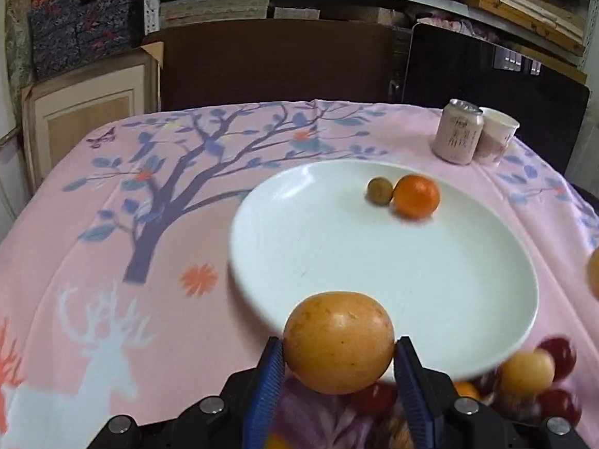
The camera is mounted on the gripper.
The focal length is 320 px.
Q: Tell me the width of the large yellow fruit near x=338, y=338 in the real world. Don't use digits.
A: four centimetres
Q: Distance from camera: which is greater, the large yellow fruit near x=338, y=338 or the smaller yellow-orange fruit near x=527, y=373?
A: the smaller yellow-orange fruit
